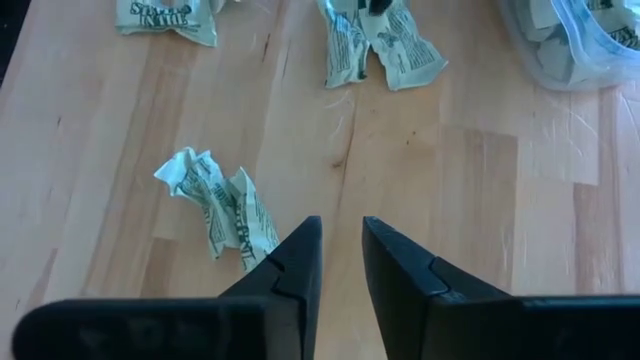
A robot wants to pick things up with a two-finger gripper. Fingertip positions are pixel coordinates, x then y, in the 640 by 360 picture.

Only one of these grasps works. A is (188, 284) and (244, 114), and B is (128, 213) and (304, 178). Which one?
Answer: B

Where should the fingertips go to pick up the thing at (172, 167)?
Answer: [[179, 142], [274, 269]]

